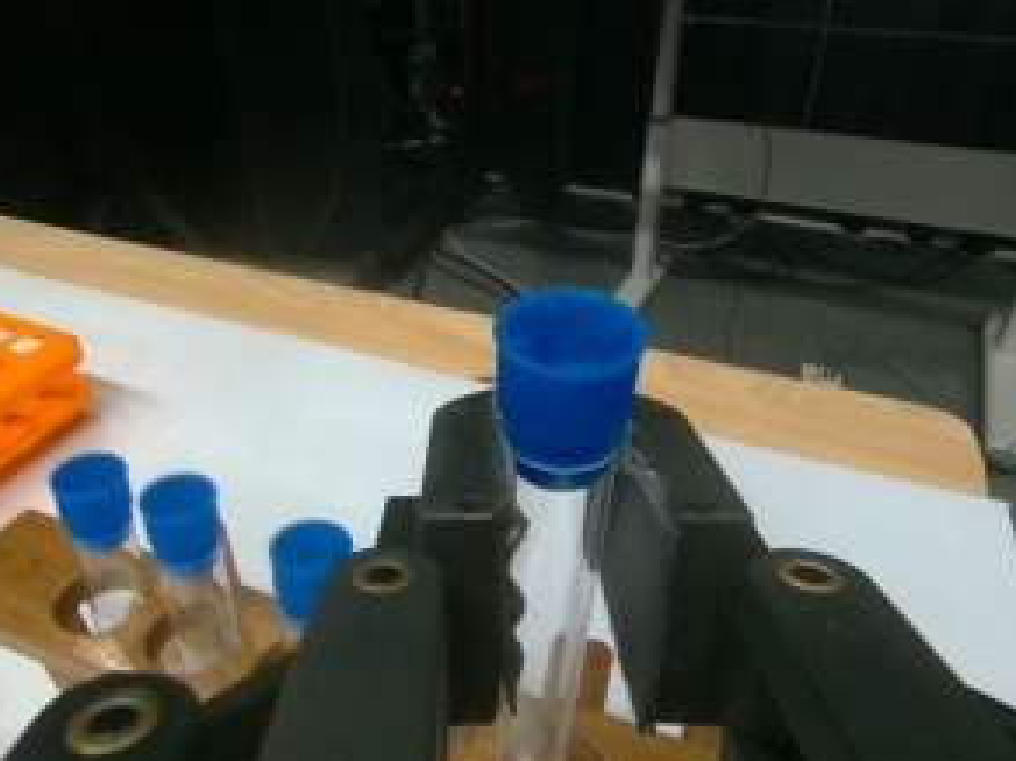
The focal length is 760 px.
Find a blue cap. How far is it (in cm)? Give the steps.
Position in the image: (567, 333)
Opposite edges: (572, 287), (572, 483)
Apparent size = 483 - 287 = 196 px
Physical size ≈ 1.8 cm
Distance from the camera = focal length × physical size / apparent size = 760 × 1.8 / 196 = 7.0 cm
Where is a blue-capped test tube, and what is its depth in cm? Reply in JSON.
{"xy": [176, 500], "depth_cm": 16.2}
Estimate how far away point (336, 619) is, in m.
0.063
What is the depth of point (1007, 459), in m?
1.262
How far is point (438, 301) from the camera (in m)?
1.764
